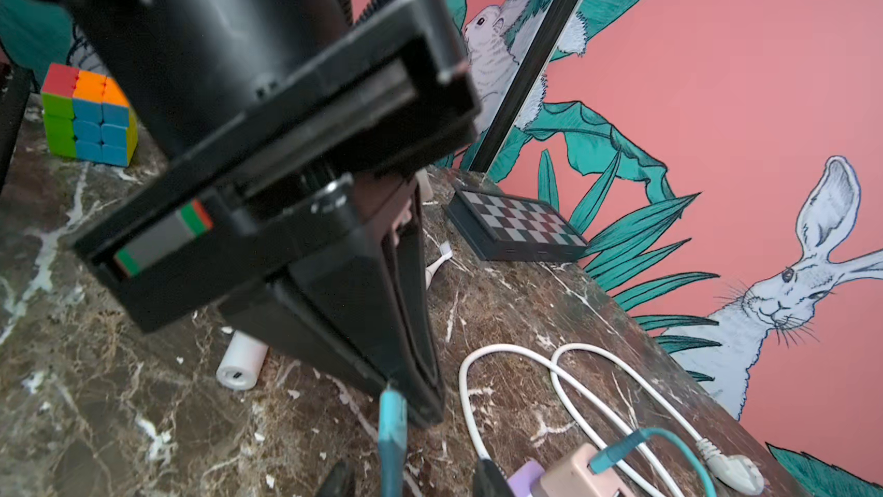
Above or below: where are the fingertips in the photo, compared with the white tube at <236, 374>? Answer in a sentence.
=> In the photo, the fingertips are below the white tube at <236, 374>.
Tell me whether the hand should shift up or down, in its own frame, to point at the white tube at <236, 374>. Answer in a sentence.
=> You'd move down.
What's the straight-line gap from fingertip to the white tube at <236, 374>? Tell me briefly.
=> About 6.9 inches from the white tube at <236, 374>.
